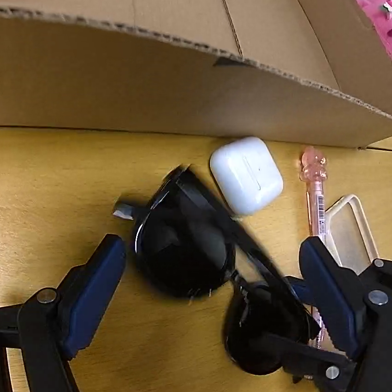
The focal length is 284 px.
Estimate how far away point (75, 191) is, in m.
0.118
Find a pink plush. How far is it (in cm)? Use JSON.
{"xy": [390, 26], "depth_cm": 43.6}
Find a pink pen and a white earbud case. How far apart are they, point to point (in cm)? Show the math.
Pink pen: pixel (316, 193), depth: about 20.7 cm
White earbud case: pixel (247, 174), depth: about 15.4 cm
Difference in the image plane: about 6.3 cm
Depth difference = 20.7 - 15.4 = 5.3 cm
Distance = sqrt(difference in the image plane^2 + depth difference^2) = sqrt(6.3^2 + 5.3^2) = 8.2 cm
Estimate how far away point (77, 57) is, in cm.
7.2
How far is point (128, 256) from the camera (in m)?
0.124
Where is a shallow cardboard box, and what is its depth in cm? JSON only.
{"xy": [118, 82], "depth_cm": 9.2}
